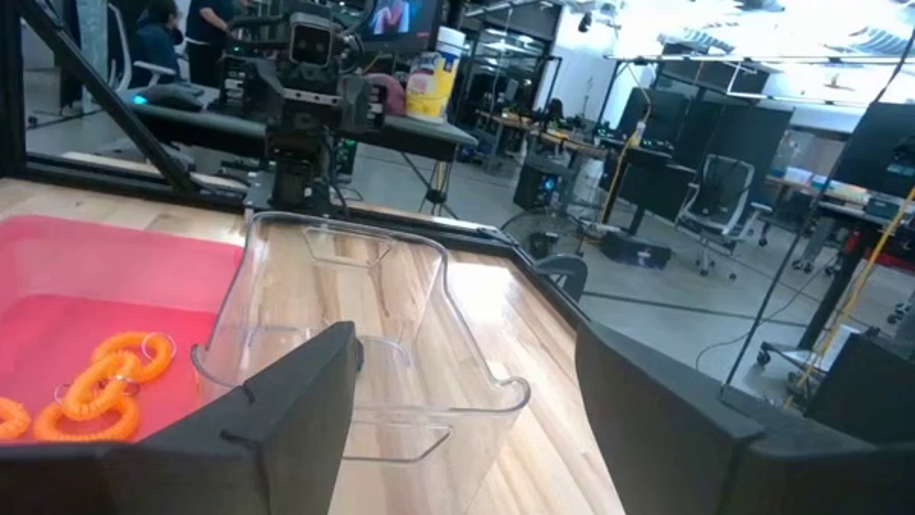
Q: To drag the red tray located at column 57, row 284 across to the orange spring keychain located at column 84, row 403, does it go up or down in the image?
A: down
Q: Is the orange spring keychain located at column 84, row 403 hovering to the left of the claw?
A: yes
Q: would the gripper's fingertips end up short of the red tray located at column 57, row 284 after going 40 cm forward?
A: no
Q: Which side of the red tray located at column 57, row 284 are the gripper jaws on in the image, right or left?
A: right
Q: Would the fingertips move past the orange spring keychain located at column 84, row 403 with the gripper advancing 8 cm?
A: no
